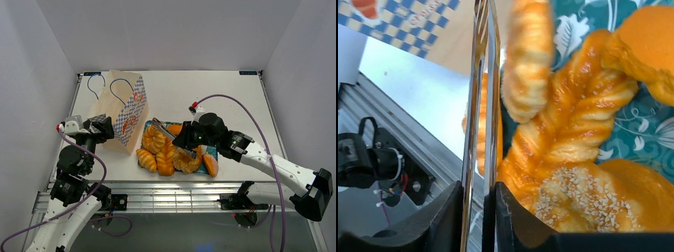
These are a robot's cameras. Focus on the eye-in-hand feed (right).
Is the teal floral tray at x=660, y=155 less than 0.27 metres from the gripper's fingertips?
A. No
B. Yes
B.
